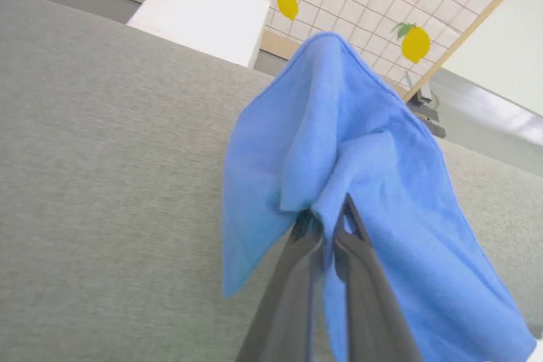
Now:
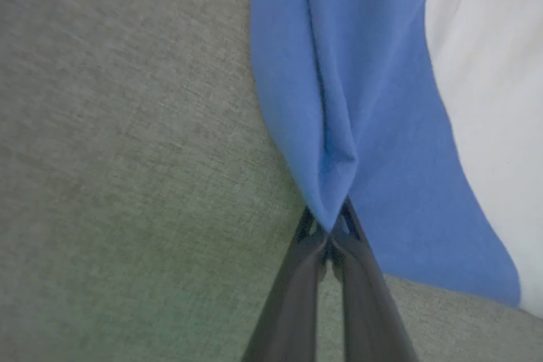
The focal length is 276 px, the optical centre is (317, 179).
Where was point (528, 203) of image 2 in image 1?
out of view
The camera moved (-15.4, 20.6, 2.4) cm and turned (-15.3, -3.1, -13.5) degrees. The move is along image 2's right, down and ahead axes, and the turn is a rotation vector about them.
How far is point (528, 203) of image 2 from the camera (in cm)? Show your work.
Same point in image 1: out of view, so can't triangulate
Depth by eye ≈ 15.4 cm
